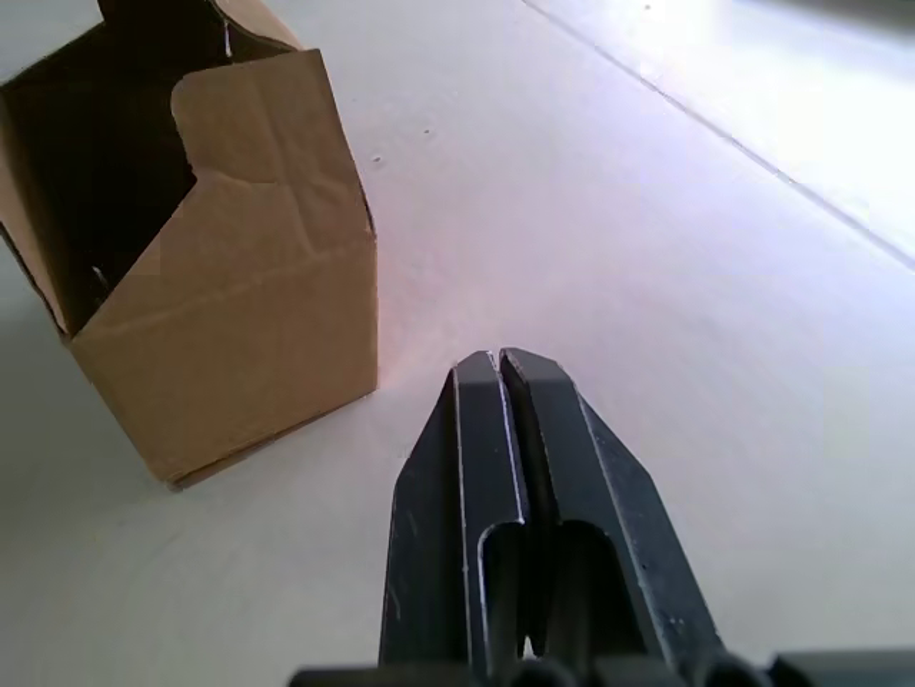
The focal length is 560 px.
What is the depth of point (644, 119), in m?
0.253
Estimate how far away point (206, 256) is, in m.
0.115
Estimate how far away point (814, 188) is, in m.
0.225
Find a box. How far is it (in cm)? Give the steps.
Position in the image: (186, 218)
Opposite edges: (38, 293), (345, 142)
Apparent size = sqrt((345 - 38)^2 + (293 - 142)^2) = 342 px
Physical size: about 6.7 cm
Distance = focal length * physical size / apparent size = 560 * 6.7 / 342 = 11.0 cm
